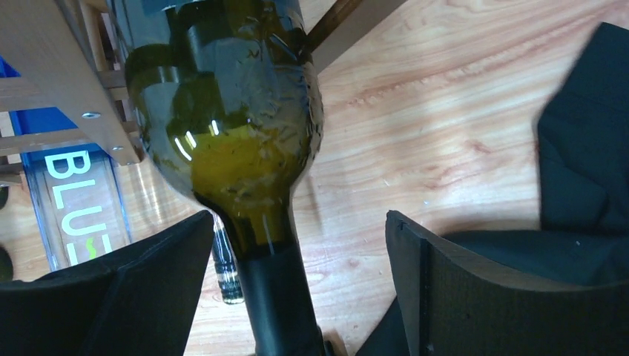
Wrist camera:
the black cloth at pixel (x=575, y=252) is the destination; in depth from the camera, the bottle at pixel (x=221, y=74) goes farther
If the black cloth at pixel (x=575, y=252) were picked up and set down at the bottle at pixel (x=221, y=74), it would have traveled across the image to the left.
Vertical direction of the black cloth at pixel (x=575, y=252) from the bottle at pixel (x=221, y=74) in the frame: down
